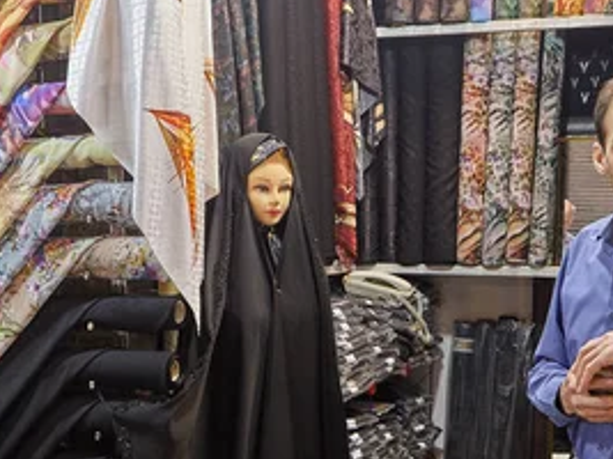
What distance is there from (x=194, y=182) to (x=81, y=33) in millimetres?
406

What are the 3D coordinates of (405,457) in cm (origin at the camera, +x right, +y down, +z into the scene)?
(32, 74, 325)

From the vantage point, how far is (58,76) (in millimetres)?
2570

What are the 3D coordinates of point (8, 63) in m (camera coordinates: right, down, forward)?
(-0.70, -0.39, 2.37)

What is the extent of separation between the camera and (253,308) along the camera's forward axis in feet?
7.62

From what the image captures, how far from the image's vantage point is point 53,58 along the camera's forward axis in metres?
2.38

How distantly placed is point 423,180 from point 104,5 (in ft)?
5.72

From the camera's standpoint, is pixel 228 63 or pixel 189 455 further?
pixel 228 63

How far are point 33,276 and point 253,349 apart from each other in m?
0.54

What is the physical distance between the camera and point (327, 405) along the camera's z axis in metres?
2.50

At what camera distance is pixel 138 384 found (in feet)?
7.32

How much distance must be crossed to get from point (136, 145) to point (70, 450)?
0.76m

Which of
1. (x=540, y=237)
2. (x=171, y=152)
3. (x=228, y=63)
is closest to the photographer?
(x=171, y=152)

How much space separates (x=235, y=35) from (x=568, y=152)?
4.42 ft

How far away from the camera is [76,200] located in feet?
7.55

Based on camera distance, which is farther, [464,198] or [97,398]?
[464,198]

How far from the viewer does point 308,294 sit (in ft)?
8.05

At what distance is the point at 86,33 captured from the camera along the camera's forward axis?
2.21 metres

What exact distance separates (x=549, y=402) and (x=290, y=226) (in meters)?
0.74

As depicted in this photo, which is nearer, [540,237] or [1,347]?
[1,347]

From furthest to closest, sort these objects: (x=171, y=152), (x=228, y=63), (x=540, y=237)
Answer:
(x=540, y=237) → (x=228, y=63) → (x=171, y=152)

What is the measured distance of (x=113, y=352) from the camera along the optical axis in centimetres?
229

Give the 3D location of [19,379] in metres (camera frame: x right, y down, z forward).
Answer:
(-0.67, 0.35, 2.33)
